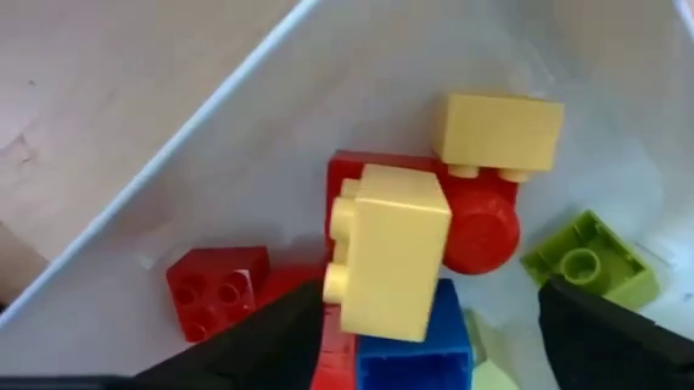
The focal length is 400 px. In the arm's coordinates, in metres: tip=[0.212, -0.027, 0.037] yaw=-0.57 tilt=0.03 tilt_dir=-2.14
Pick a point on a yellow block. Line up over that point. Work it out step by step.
Yellow block: at (387, 254)
Going straight down, the gripper lands at: (429, 291)
Gap right in the image: about -0.010 m
Gap up in the image: about 0.018 m
Image right, in the arm's axes = (cos(yaw), sin(yaw)) = (cos(-0.57), sin(-0.57)) = (0.842, -0.540)
Image up, in the arm's axes = (-sin(yaw), cos(yaw)) = (0.540, 0.842)
Move = gap right * image right + gap up * image up = -0.010 * (0.842, -0.540) + 0.018 * (0.540, 0.842) = (0.001, 0.021) m
Goal = tip + move = (0.212, -0.027) + (0.001, 0.021) = (0.213, -0.006) m
Distance to move = sqrt(0.001^2 + 0.021^2) = 0.021 m
Lined up to begin with (within 0.02 m)? 0.021 >= 0.02, so no
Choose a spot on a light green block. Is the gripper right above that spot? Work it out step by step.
Light green block: at (593, 258)
Going straight down, the gripper lands at: (429, 291)
Gap right in the image: about 0.059 m
Gap up in the image: about -0.003 m
Image right, in the arm's axes = (cos(yaw), sin(yaw)) = (cos(-0.57), sin(-0.57)) = (0.842, -0.540)
Image up, in the arm's axes = (-sin(yaw), cos(yaw)) = (0.540, 0.842)
Move = gap right * image right + gap up * image up = 0.059 * (0.842, -0.540) + (-0.003) * (0.540, 0.842) = (0.048, -0.034) m
Goal = tip + move = (0.212, -0.027) + (0.048, -0.034) = (0.260, -0.061) m
Distance to move = sqrt(0.048^2 + (-0.034)^2) = 0.059 m
Lined up (within 0.02 m)? 0.059 >= 0.02, so no
